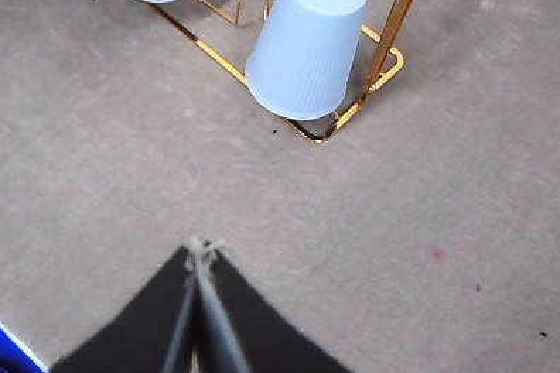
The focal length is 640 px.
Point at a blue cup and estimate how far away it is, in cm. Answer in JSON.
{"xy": [300, 61], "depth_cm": 44.6}
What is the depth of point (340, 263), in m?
0.482
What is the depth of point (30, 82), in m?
0.547
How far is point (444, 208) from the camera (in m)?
0.506
